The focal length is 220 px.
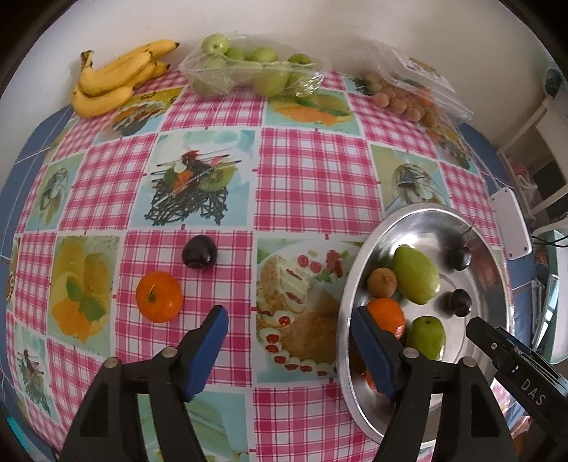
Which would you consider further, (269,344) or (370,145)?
(370,145)

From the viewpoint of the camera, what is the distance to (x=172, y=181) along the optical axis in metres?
0.179

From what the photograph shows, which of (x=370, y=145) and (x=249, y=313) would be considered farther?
(x=370, y=145)

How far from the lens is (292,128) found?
0.212 m

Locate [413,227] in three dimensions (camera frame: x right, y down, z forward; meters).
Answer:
(0.113, -0.021, 0.174)

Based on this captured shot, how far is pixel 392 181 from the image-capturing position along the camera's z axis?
209 mm

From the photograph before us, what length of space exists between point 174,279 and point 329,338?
12.3cm

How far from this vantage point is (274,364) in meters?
0.145

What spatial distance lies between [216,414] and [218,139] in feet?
0.824

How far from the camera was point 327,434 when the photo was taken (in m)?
0.128

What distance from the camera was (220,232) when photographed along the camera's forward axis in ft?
0.557

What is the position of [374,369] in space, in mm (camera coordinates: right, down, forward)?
(37, 50, 77)

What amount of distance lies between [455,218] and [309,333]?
0.182 m

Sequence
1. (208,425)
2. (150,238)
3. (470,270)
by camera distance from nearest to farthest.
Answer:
(208,425)
(150,238)
(470,270)

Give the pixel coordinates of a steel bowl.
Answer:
(493, 284)

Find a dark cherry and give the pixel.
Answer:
(200, 251)

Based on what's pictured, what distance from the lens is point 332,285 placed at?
0.168m

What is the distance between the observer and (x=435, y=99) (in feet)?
0.629

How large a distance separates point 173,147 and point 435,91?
339 mm
